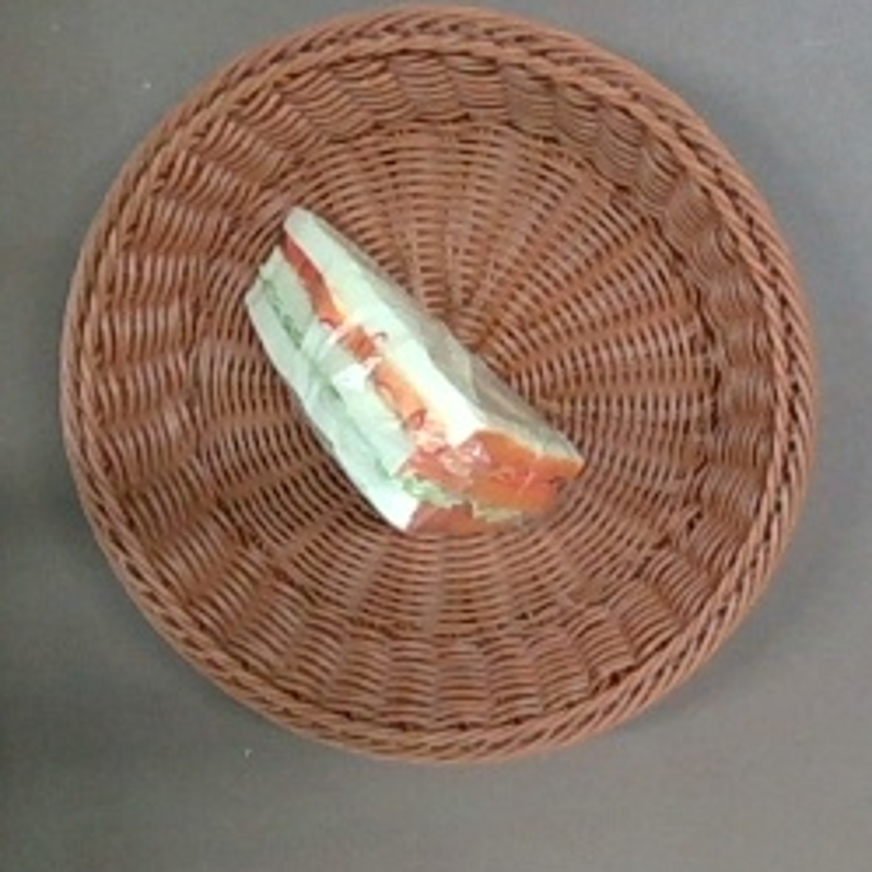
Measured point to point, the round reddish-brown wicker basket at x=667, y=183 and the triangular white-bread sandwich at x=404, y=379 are 5.4 inches apart.
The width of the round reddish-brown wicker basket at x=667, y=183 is 11.4 inches.
